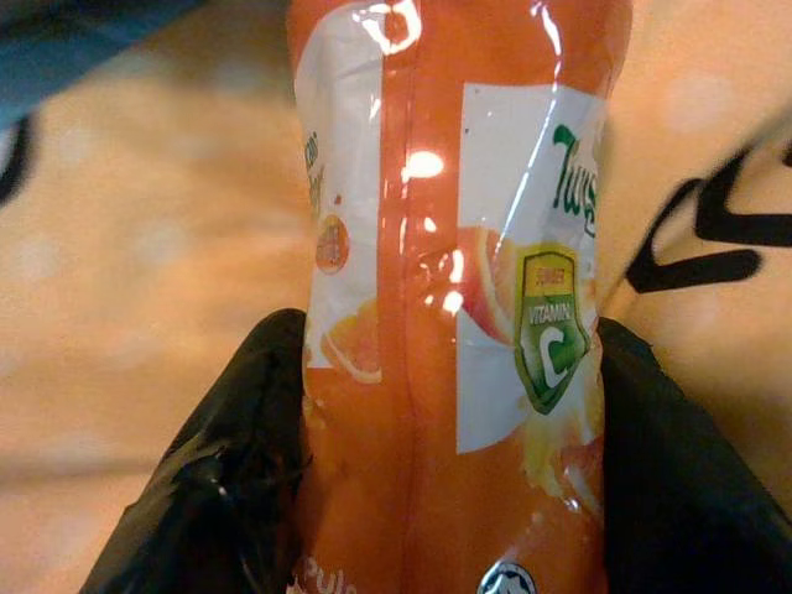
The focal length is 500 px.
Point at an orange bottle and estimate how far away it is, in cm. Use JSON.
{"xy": [451, 248], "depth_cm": 6.4}
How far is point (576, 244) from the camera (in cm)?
7.0
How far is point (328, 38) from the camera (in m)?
0.069
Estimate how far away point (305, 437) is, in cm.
7.0
